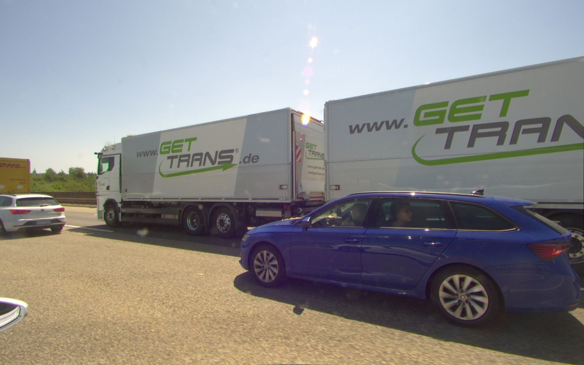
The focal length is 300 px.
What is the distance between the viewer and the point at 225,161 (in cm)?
930

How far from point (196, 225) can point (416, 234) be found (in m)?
8.38

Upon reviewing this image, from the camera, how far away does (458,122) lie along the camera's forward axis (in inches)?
236

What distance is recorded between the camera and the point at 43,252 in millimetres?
7436

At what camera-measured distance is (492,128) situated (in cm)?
569

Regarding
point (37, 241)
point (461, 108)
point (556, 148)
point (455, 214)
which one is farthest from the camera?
point (37, 241)

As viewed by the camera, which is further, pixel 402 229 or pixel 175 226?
pixel 175 226

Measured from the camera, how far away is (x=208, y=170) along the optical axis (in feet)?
31.8

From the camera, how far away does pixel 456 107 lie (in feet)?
19.8

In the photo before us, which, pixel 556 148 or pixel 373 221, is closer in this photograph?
pixel 373 221

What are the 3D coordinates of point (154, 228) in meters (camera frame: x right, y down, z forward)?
(-5.61, 1.57, 12.15)

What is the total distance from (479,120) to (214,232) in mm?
8651

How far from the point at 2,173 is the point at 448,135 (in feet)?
100

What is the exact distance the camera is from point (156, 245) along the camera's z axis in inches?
330

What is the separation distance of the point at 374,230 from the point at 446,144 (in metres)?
3.40

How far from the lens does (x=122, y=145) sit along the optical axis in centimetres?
1208

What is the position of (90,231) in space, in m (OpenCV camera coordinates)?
(-7.73, 1.58, 11.42)

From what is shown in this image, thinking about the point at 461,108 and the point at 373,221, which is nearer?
the point at 373,221

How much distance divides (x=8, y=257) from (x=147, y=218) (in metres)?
4.76

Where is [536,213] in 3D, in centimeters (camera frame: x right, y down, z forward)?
(286, 29, 350)

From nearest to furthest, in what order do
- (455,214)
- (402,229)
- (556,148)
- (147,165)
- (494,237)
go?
(494,237)
(455,214)
(402,229)
(556,148)
(147,165)

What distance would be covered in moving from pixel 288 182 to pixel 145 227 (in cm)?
768

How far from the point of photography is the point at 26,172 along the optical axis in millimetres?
24193
